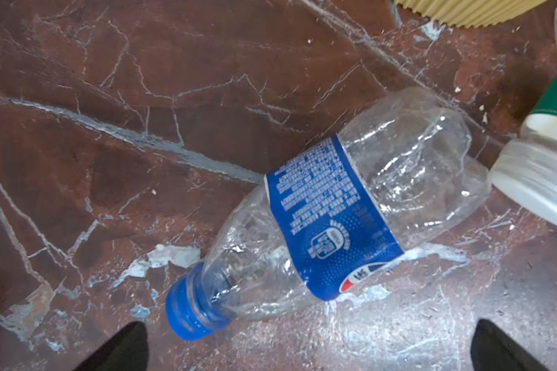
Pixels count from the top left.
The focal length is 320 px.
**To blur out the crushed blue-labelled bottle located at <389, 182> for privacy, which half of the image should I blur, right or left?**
right

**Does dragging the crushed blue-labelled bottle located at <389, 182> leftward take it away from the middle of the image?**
no

